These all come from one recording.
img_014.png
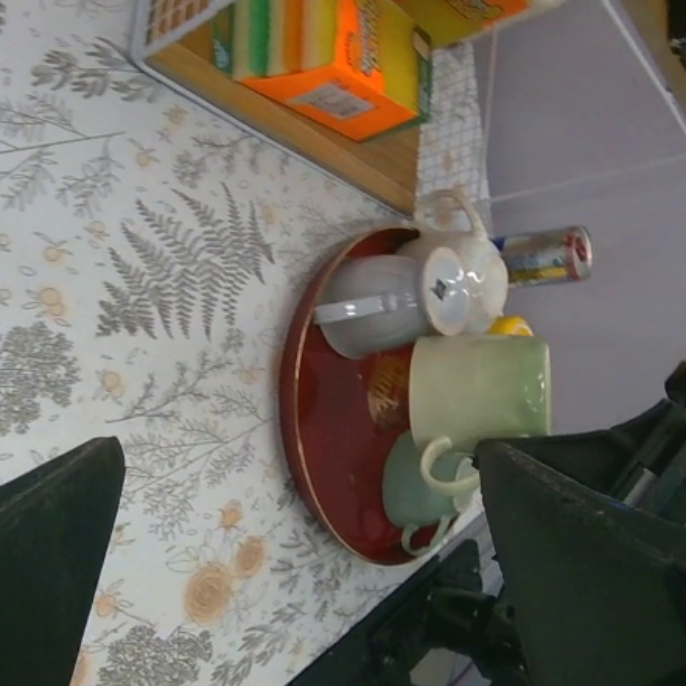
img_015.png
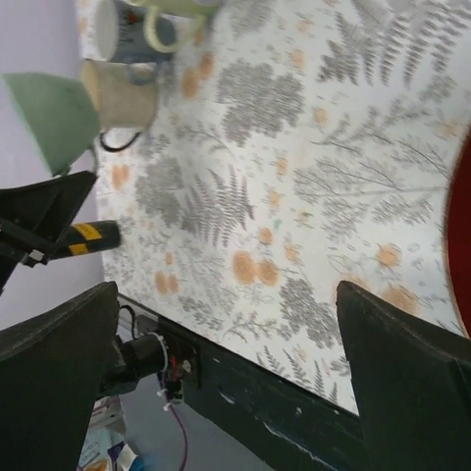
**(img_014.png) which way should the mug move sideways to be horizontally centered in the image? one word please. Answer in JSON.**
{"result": "left"}

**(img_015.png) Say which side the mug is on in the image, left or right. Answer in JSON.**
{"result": "left"}

